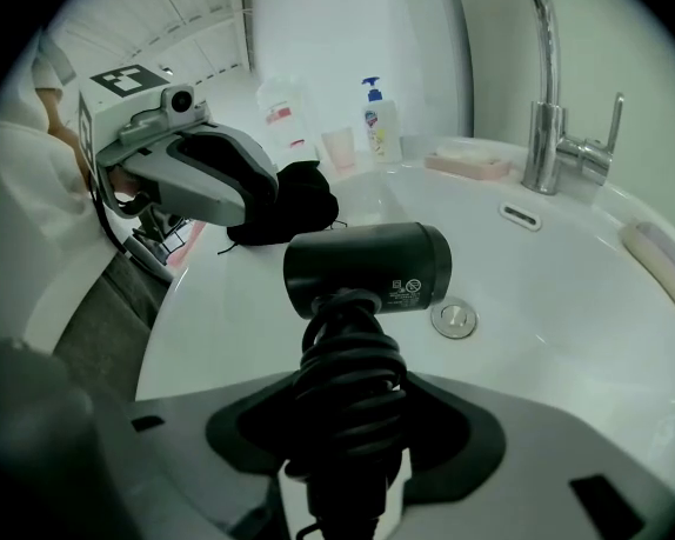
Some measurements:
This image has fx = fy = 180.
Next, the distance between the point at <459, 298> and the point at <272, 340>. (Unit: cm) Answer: 27.4 centimetres
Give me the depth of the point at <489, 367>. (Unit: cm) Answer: 14.8 centimetres
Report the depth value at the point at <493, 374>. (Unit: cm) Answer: 14.0 centimetres
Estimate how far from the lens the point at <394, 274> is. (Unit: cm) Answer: 11.6 centimetres
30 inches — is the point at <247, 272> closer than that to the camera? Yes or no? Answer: yes
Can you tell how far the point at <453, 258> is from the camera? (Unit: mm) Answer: 254 millimetres
